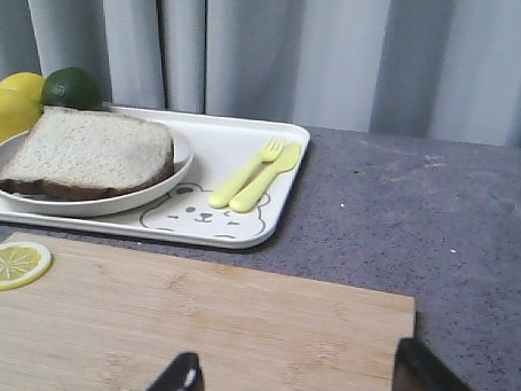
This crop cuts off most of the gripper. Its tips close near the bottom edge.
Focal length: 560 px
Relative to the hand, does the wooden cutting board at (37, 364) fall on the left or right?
left
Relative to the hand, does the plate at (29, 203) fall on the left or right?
left
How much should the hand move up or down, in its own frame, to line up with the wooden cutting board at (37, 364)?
125 millimeters down
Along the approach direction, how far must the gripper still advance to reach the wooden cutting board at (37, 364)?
197 millimeters
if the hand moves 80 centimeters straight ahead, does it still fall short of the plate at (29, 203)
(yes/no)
no
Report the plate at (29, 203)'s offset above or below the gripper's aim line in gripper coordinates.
74 millimeters down
